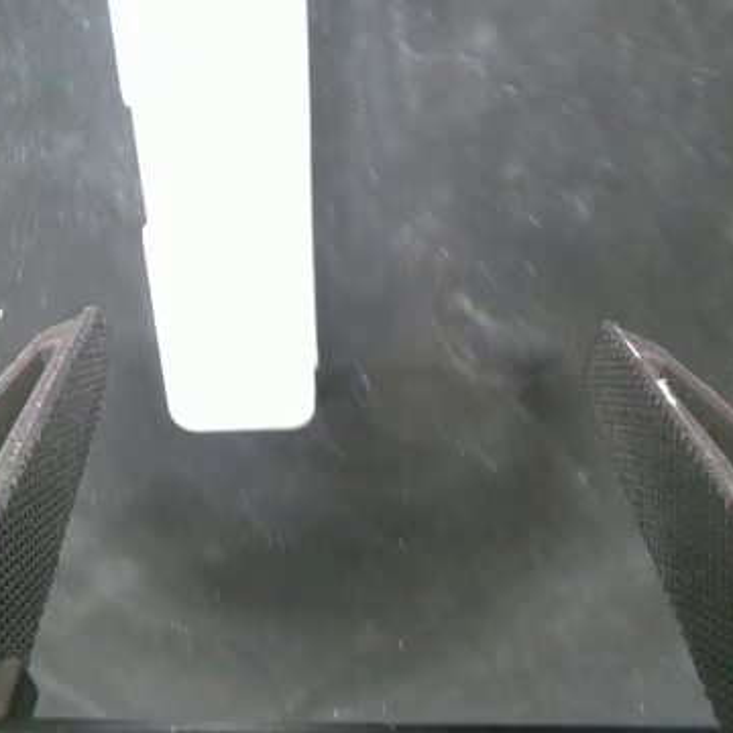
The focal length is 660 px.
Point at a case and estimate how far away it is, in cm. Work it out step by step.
Position in the image: (216, 206)
Opposite edges: (145, 217), (312, 212)
Span in the image = sqrt((312 - 145)^2 + (217 - 212)^2) = 167 px
Physical span: about 3.7 cm
Distance from the camera = focal length * physical span / span in the image = 660 * 3.7 / 167 = 14.6 cm
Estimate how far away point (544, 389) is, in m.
0.173
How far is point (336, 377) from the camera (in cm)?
17.2
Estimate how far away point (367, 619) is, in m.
0.210
